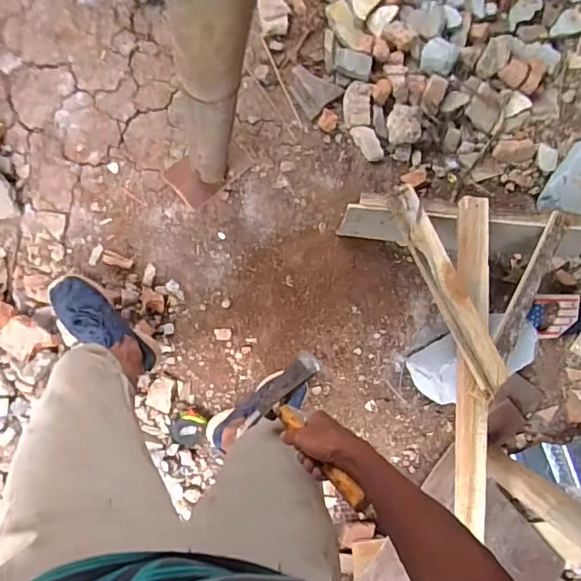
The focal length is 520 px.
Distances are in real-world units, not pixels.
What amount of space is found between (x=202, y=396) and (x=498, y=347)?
72.9cm

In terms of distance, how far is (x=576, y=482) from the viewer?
1229 millimetres

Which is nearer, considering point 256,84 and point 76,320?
point 76,320

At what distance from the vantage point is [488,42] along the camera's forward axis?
1310 millimetres

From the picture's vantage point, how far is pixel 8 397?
1.26 metres

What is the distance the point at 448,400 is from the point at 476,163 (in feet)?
2.00

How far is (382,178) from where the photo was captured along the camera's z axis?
4.169ft

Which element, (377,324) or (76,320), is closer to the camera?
(76,320)

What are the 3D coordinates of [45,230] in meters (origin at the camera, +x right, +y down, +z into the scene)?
(-0.562, -0.133, 1.292)

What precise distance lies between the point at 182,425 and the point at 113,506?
756 mm

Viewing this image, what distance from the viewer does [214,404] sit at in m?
1.31

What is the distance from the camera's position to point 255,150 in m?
1.28

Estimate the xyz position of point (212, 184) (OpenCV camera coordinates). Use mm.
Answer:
(-174, -237, 1245)

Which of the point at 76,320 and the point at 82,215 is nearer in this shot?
the point at 76,320

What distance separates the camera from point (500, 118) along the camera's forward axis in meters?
1.29

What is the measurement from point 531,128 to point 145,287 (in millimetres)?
1040

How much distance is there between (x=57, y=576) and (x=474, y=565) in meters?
0.37

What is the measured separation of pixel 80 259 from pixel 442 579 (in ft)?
3.69

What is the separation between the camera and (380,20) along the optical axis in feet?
4.24

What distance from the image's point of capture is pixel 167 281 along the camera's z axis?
51.19 inches

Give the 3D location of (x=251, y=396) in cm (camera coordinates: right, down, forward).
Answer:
(-9.5, 26.9, 130.0)
